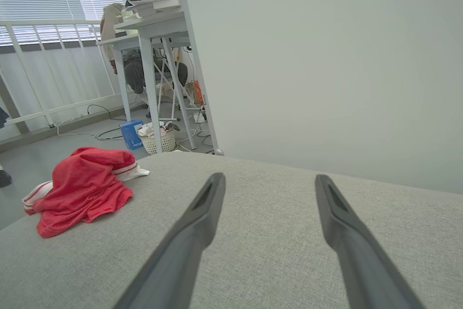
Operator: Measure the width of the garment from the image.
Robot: 10.8 cm
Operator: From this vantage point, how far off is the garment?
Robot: 36.5 cm
